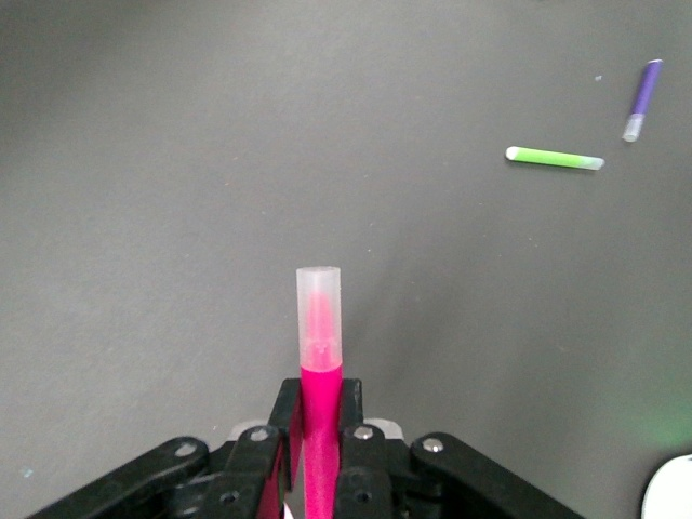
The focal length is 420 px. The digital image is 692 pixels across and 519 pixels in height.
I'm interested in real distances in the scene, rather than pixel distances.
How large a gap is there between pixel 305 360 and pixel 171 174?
316 mm

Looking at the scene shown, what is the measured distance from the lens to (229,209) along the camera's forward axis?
1.341ft

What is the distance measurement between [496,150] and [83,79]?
0.440 m

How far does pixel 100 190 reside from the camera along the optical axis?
1.254 ft

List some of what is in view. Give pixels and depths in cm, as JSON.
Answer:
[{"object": "pink marker", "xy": [321, 400], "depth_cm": 15.0}]

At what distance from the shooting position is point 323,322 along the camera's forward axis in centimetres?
15.1

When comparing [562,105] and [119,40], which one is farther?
[562,105]

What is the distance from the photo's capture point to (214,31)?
43.1cm

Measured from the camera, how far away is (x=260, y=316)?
401 mm

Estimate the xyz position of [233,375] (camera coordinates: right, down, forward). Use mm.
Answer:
(-108, 103, 387)

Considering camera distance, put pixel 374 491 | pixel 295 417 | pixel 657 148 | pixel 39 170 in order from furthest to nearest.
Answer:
pixel 657 148 > pixel 39 170 > pixel 295 417 > pixel 374 491

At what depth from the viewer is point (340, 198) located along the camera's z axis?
0.439 m

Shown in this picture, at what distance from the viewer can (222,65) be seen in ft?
1.405

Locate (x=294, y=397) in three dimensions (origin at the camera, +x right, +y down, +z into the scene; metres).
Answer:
(-0.019, 0.047, 0.147)

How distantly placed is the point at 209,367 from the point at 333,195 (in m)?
0.208

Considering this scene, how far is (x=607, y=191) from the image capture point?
0.528 meters

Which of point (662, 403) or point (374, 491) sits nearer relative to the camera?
point (374, 491)

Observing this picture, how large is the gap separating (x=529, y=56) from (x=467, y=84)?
10.5 cm
